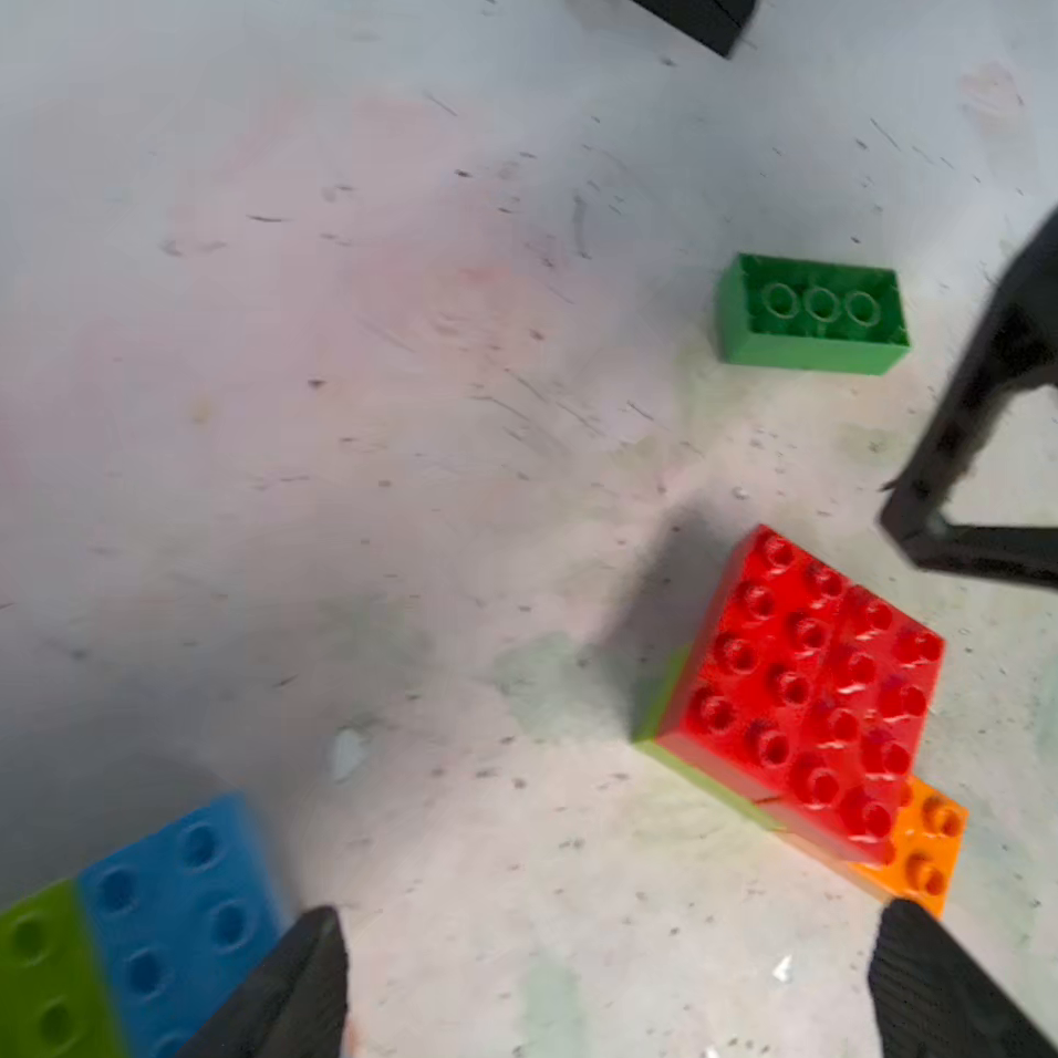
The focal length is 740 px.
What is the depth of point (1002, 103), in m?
0.348
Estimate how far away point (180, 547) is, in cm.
21.2
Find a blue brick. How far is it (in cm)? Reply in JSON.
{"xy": [182, 906], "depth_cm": 15.5}
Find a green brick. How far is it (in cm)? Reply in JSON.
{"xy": [801, 317], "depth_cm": 26.2}
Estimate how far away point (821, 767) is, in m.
0.192
